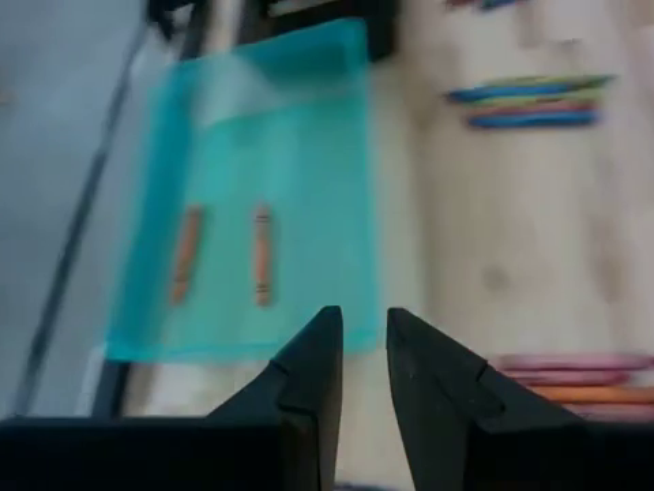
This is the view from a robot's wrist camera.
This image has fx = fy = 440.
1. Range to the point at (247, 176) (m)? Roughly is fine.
~0.40m
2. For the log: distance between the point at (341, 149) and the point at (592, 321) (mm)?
~226mm
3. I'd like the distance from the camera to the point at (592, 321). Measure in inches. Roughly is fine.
~11in
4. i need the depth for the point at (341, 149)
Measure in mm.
~379mm
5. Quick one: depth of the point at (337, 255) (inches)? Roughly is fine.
~13in
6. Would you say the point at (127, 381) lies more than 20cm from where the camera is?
yep
